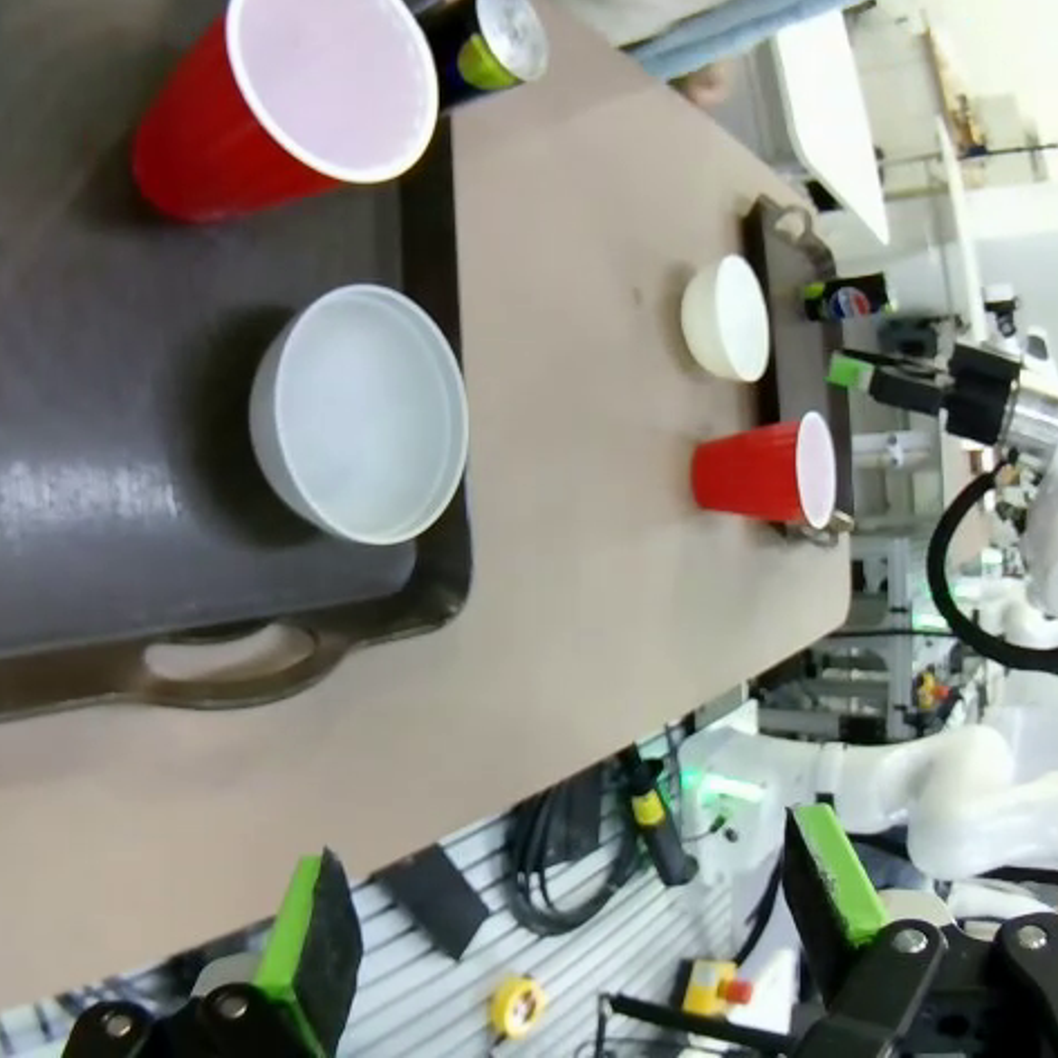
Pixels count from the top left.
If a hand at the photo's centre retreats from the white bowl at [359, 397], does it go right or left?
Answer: right
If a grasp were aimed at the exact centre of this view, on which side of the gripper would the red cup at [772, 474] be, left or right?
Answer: right
